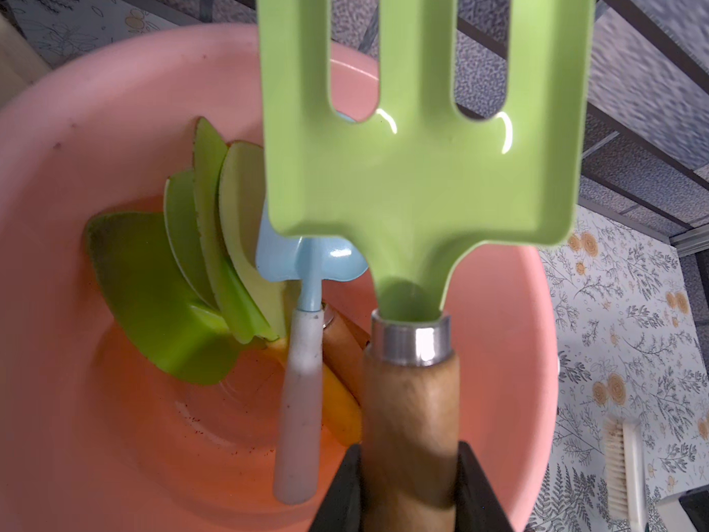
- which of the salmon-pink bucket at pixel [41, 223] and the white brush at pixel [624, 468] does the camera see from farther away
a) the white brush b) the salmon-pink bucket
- a
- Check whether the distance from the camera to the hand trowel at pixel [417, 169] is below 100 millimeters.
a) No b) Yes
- b
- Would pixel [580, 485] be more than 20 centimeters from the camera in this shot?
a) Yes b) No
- a
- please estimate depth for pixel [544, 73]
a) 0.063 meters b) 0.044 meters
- a
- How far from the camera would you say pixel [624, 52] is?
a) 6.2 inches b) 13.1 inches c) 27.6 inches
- b
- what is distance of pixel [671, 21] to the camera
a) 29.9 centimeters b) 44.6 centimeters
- a
